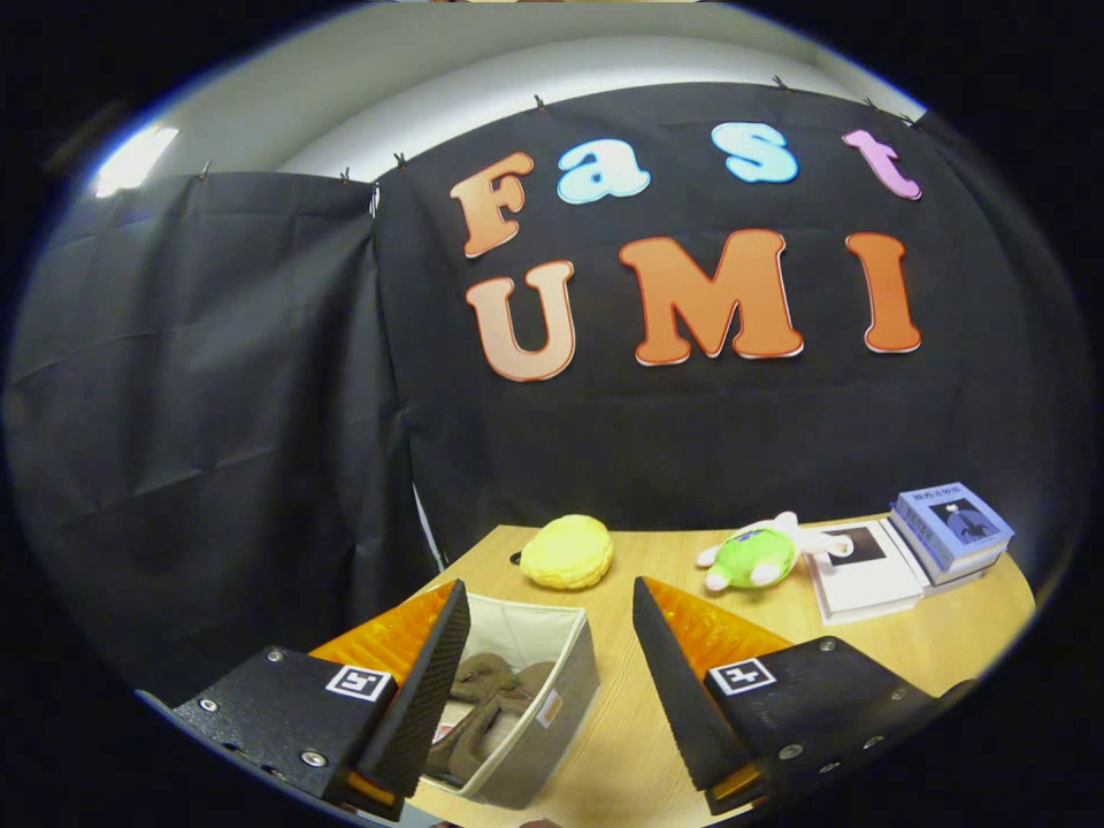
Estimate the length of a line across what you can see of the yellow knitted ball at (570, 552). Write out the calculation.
Physical size ≈ 15.1 cm
Edge pixels: (521, 552), (612, 552)
Size in the image = 612 − 521 = 91 px
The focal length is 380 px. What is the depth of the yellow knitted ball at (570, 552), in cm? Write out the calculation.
Distance from the camera = focal length × physical size / size in the image = 380 × 15.1 / 91 = 63.1 cm
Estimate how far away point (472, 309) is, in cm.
100.0
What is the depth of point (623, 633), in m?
0.458
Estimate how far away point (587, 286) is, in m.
0.831
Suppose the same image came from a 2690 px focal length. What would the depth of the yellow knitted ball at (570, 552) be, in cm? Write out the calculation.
Distance from the camera = focal length × physical size / size in the image = 2690 × 15.1 / 91 = 446.4 cm
